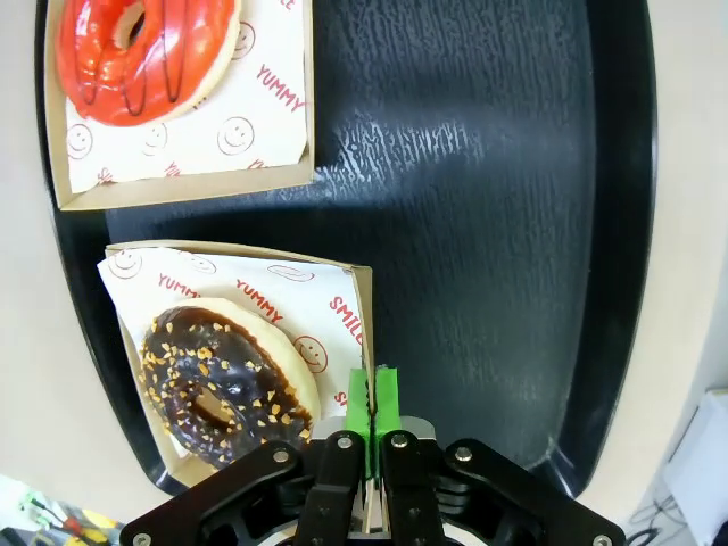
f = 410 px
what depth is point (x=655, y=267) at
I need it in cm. Approximately 18.2 centimeters
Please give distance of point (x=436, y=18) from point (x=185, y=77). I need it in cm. Approximately 10.4 centimeters
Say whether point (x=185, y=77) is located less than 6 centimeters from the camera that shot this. No
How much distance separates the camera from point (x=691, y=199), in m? Approximately 0.167 meters
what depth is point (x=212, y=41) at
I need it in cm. Approximately 12.9 centimeters
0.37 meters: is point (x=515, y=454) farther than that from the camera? No
